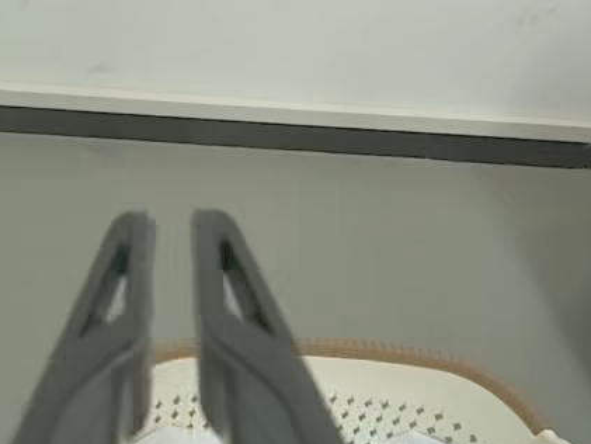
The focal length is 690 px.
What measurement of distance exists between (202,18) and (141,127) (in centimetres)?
16.2

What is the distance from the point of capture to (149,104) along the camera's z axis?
80.6 cm

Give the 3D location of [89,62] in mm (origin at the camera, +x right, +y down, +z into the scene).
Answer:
(-238, -186, 764)

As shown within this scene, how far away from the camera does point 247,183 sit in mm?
834

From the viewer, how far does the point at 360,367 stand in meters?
0.501

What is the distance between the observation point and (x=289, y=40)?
2.600 ft

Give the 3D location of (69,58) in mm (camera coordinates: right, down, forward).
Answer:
(-259, -190, 757)

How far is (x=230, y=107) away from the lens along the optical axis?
83.0cm

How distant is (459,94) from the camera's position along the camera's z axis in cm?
88.5

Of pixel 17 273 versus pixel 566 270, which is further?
pixel 566 270

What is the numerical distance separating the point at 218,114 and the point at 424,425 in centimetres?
44.4

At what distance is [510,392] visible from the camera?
0.495 meters

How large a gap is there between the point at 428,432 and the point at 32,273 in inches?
15.36

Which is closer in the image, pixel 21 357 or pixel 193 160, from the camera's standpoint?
pixel 21 357

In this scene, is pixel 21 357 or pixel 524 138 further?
pixel 524 138

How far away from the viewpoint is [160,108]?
2.660ft

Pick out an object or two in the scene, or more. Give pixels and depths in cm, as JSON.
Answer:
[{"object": "basket", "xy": [452, 384], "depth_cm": 50.8}]

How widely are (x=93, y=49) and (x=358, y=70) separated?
315 millimetres
